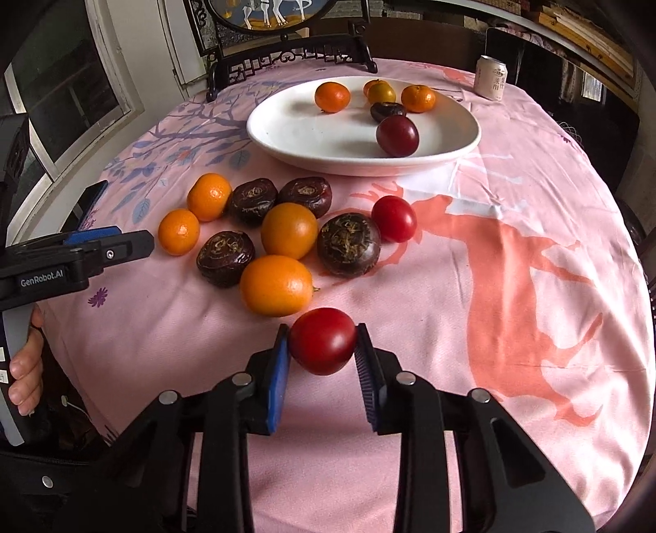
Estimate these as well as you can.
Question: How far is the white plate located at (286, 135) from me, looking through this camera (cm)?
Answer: 25.1 cm

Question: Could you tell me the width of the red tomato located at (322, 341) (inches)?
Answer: 1.2 in

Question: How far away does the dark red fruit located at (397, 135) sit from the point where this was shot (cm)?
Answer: 18.4 cm

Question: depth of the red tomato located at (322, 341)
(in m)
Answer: 0.103 m

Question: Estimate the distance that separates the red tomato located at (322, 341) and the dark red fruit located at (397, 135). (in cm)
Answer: 17.4 cm

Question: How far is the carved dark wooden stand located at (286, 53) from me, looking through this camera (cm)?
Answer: 42.9 cm

